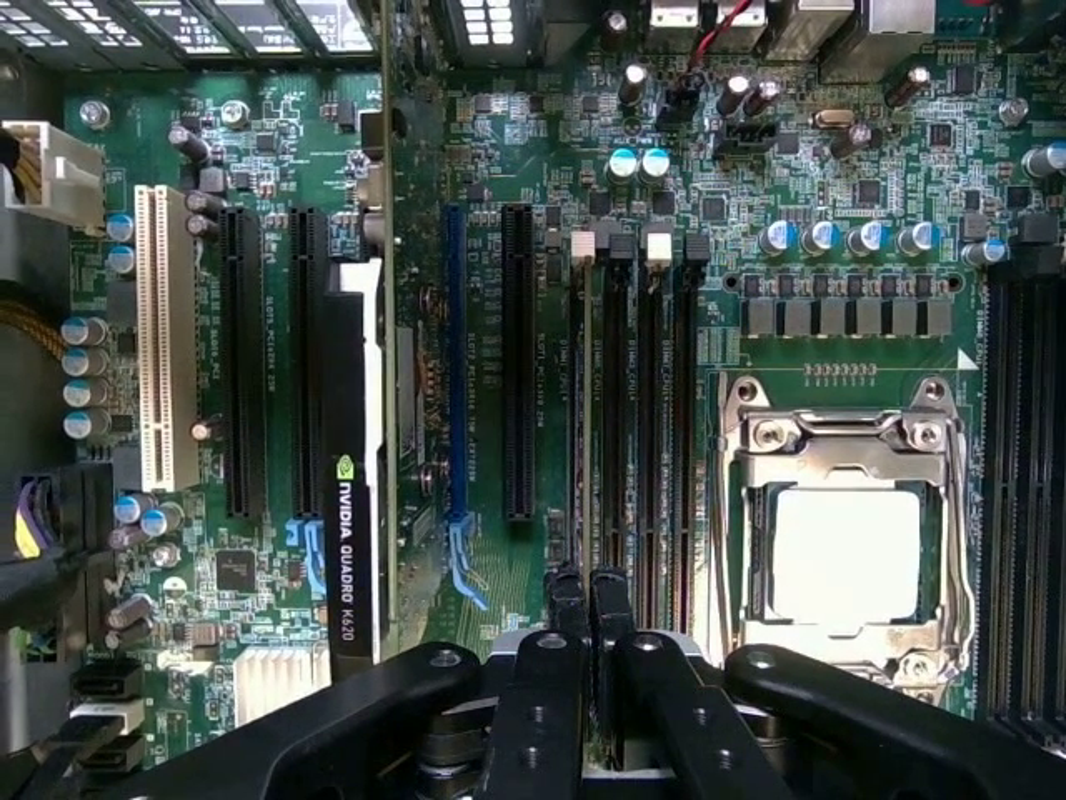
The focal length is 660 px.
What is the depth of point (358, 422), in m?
0.127
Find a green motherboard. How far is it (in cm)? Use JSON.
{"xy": [417, 150], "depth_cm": 14.4}
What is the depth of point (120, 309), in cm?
19.4
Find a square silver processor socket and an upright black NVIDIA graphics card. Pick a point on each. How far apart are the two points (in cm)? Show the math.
Square silver processor socket: pixel (850, 550), depth ≈ 19.2 cm
Upright black NVIDIA graphics card: pixel (353, 500), depth ≈ 12.8 cm
Gap in the image plane ≈ 13.1 cm
Depth gap = 19.2 − 12.8 = 6.4 cm
Total distance = √(gap in the image plane² + depth gap²) = √(13.1² + 6.4²) = 14.6 cm
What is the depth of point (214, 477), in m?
0.199
